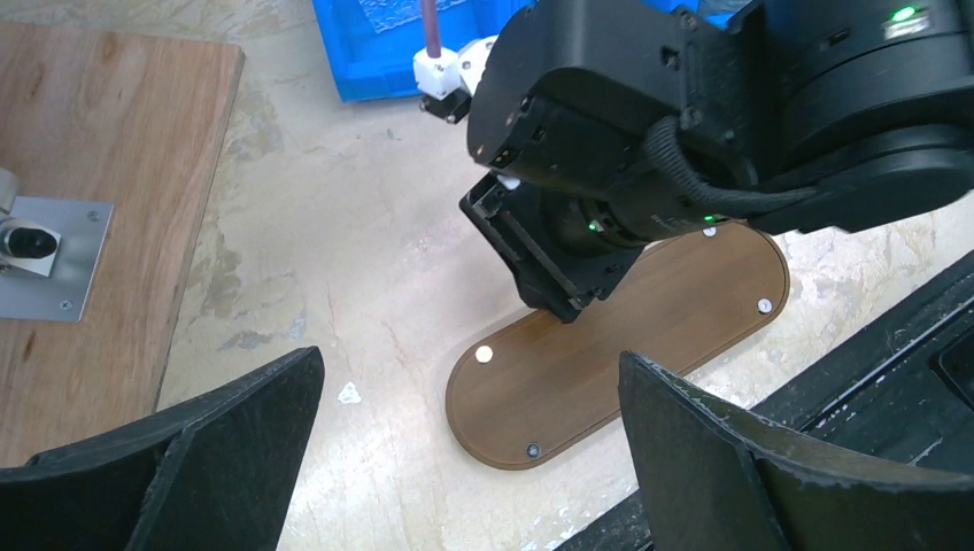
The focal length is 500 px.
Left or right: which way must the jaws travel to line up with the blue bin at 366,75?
left
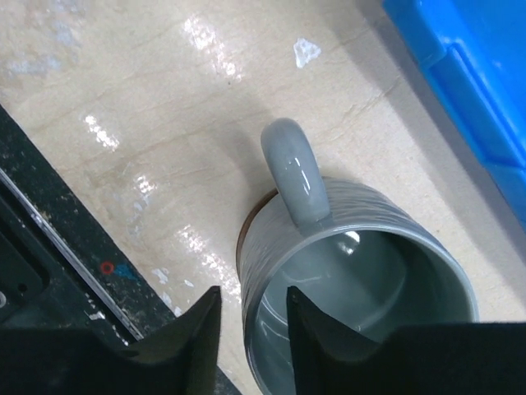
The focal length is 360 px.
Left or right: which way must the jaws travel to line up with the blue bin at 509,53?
right
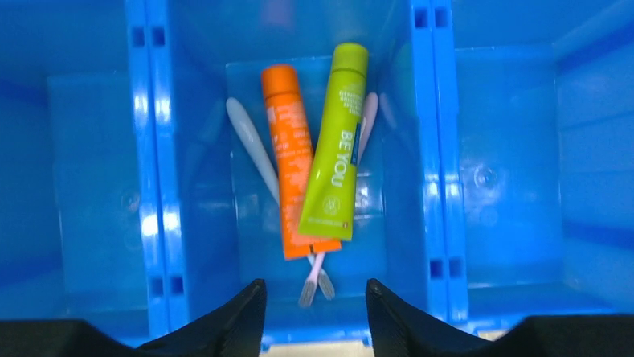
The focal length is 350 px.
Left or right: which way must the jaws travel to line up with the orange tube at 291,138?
left
